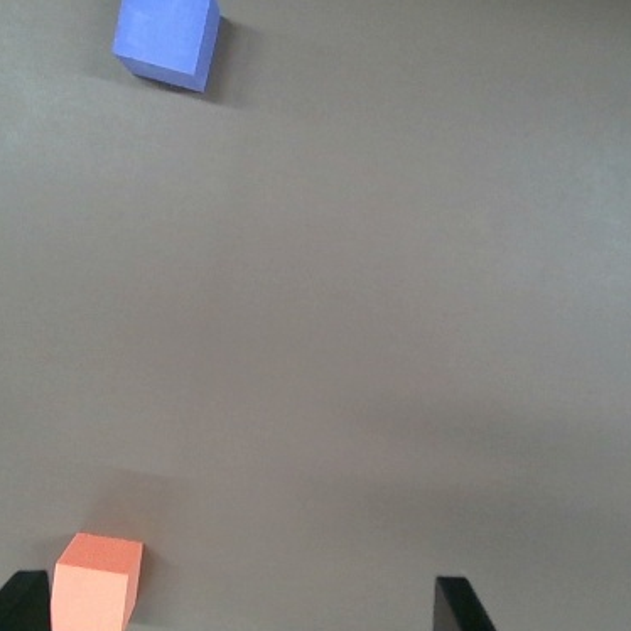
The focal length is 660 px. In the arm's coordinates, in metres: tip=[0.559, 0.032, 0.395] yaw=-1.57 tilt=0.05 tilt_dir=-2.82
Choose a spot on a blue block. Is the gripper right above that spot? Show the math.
Blue block: at (169, 17)
Spot straight below the gripper: (266, 345)
Offset right in the picture ≈ -0.062 m
Offset up in the picture ≈ 0.242 m
Picture right, in the arm's axes = (cos(yaw), sin(yaw)) = (cos(-1.57), sin(-1.57)) = (0.001, -1.000)
Picture up, in the arm's axes = (-sin(yaw), cos(yaw)) = (1.000, 0.001)
Move = offset right × picture right + offset up × picture up = -0.062 × (0.001, -1.000) + 0.242 × (1.000, 0.001) = (0.242, 0.062) m
Target = tip + move = (0.559, 0.032) + (0.242, 0.062) = (0.801, 0.094) m
Distance to move = √(0.242² + 0.062²) = 0.250 m
Lined up (within 0.02 m)? 0.250 ≥ 0.02, so no
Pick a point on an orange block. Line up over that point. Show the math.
Orange block: at (97, 571)
Spot straight below the gripper: (266, 345)
Offset right in the picture ≈ -0.141 m
Offset up in the picture ≈ -0.177 m
Picture right, in the arm's axes = (cos(yaw), sin(yaw)) = (cos(-1.57), sin(-1.57)) = (0.001, -1.000)
Picture up, in the arm's axes = (-sin(yaw), cos(yaw)) = (1.000, 0.001)
Move = offset right × picture right + offset up × picture up = -0.141 × (0.001, -1.000) + (-0.177) × (1.000, 0.001) = (-0.177, 0.141) m
Target = tip + move = (0.559, 0.032) + (-0.177, 0.141) = (0.382, 0.173) m
Distance to move = √((-0.177)² + 0.141²) = 0.226 m
Already lined up (within 0.02 m)? 0.226 ≥ 0.02, so no
